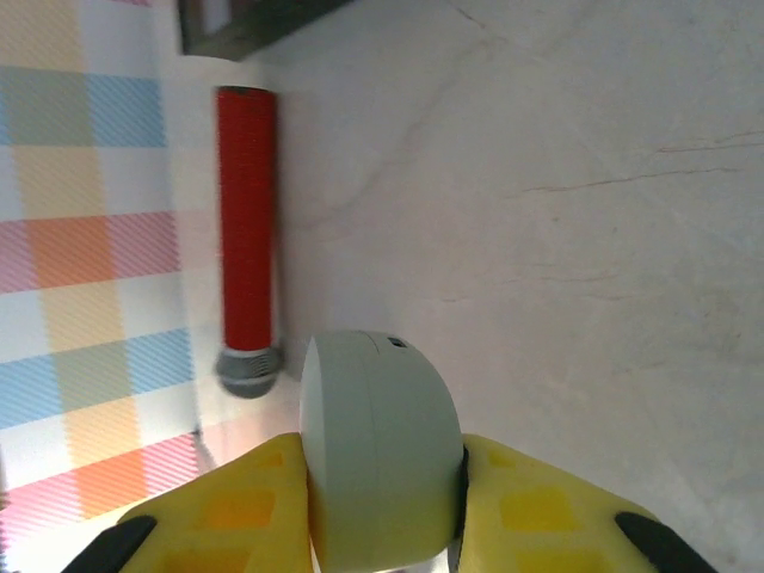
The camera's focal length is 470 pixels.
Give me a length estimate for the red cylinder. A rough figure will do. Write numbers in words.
Seven inches.

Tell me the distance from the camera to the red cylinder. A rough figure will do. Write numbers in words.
Twelve inches.

